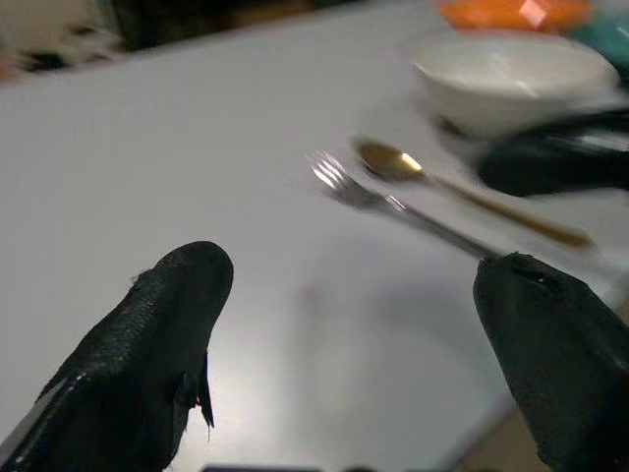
> Give me the depth of point (469, 158). Tell me briefly.
I'd say 305mm.
> Give me the depth of point (346, 344). Tell me briefly.
I'd say 185mm.
> Give me the depth of point (506, 349). Tell me briefly.
I'd say 87mm.
> Give me the depth of point (203, 335). Tell me briefly.
I'd say 81mm.
> Give me the depth of point (401, 264). Tell me briefly.
I'd say 223mm.
> Give me the depth of point (295, 385). Tell me briefly.
I'd say 171mm.
> How far is point (546, 279) from where the picture was taken? Tell me briefly.
Maybe 78mm.
> Judging from the image, how far is point (401, 264) from point (546, 279)? Tell me briefly.
Approximately 145mm.
